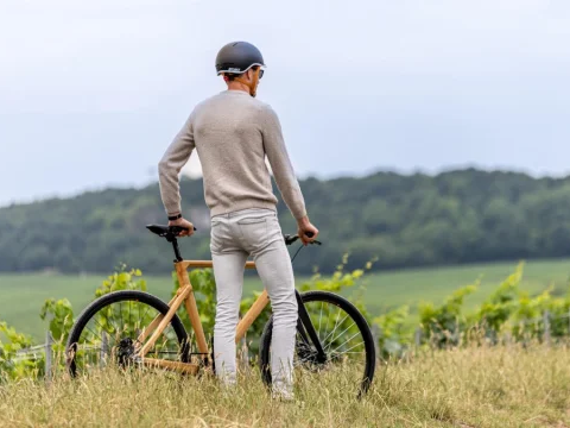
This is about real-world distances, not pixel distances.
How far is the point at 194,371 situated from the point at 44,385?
2.89ft

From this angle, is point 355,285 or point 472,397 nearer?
point 472,397

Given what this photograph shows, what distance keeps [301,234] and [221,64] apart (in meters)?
1.13

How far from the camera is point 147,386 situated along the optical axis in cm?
1043

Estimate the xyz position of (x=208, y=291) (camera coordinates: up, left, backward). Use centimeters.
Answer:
(-81, 80, -2026)

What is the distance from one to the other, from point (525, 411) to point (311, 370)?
9.42 feet

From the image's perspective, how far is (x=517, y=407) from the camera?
14635 mm

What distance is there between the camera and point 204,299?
19.7 metres

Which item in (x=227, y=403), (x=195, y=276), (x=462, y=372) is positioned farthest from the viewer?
(x=195, y=276)

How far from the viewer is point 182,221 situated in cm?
1138

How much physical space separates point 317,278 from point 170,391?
45.5ft

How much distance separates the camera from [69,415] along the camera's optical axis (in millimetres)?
9710

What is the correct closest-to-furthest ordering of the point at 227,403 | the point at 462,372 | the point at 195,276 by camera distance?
the point at 227,403 < the point at 462,372 < the point at 195,276

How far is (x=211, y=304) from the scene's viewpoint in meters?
20.4

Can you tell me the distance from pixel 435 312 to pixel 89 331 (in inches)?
805

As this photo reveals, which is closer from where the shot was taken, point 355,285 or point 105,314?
point 105,314

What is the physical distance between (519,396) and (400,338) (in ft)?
44.5

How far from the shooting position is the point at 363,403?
37.9ft

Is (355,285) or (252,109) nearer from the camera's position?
(252,109)

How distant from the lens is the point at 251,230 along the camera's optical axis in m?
10.9

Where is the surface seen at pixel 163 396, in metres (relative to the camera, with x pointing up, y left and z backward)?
(-0.96, 0.64, -10.26)

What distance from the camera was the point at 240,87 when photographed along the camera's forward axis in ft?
36.4

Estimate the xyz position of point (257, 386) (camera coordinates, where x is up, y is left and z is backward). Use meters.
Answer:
(-0.99, 0.16, -11.14)
